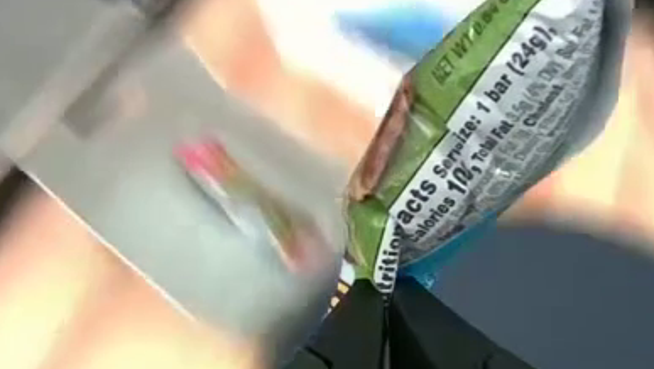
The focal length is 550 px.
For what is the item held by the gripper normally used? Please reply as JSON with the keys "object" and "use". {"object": "packaged snack bar", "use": "eating as a snack"}
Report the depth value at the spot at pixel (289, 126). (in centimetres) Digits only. 43.9
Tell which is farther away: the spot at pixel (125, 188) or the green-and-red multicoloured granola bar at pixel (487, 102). spot at pixel (125, 188)
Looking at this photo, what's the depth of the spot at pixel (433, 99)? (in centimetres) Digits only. 10.0
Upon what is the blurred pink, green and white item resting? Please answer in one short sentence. It is resting on a flat grey surface that resembles a tray.
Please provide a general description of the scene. A dark gripper holds a wrapped bar close to the camera, with nutrition information printed on its packaging. Behind it, out of focus, a pink, green and white item lies on a grey tray-like surface, and a dark object with a curved edge appears at the lower right. The background surface is a warm, light brown colour.
